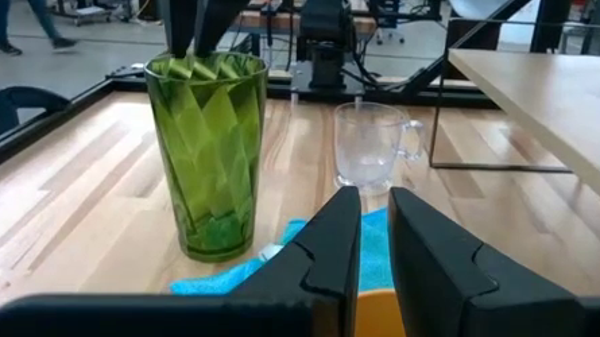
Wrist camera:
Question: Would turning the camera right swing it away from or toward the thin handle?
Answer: Toward

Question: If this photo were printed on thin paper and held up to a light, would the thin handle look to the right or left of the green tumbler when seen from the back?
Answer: Left

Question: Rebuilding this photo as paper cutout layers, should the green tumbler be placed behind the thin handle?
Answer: No

